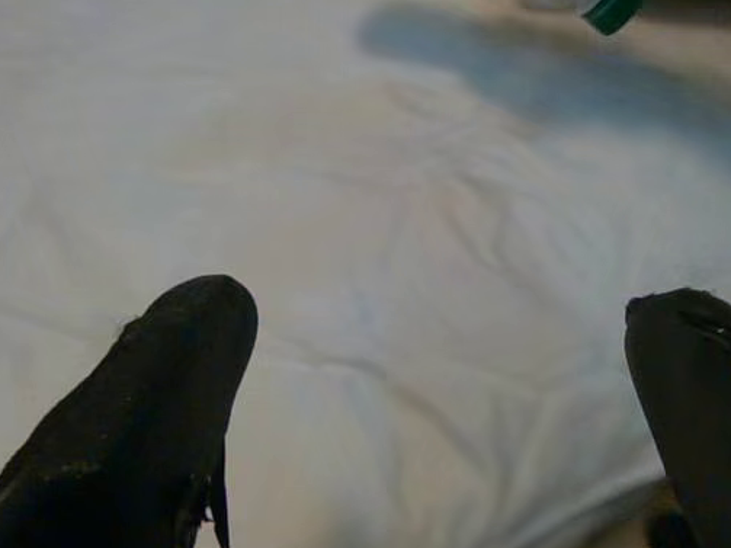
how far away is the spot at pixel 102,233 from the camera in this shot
Looks like 354 millimeters.
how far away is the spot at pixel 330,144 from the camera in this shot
Looks like 357 millimeters.
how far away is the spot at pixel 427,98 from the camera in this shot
Looks like 362 millimeters.
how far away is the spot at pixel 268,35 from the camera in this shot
Looks like 419 millimeters.
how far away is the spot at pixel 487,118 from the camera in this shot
Looks like 346 millimeters.
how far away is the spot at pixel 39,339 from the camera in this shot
Looks like 324 millimeters.
